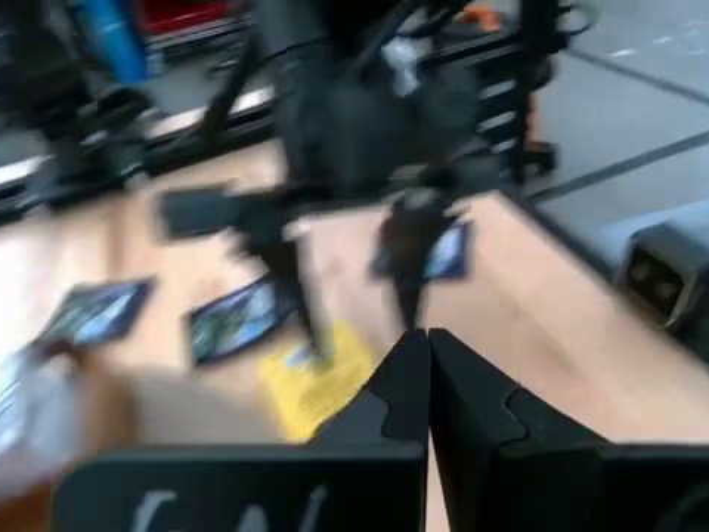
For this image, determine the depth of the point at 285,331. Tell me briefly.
Its depth is about 336 mm.
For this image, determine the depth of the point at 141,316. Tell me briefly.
Its depth is about 378 mm.
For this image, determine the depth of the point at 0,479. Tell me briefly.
Its depth is about 219 mm.
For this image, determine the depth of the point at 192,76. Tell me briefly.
Its depth is about 3476 mm.
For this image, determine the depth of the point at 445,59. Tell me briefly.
Its depth is about 625 mm.
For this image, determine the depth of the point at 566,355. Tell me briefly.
Its depth is about 275 mm.
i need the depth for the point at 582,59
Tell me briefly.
The point at 582,59 sits about 2746 mm away.
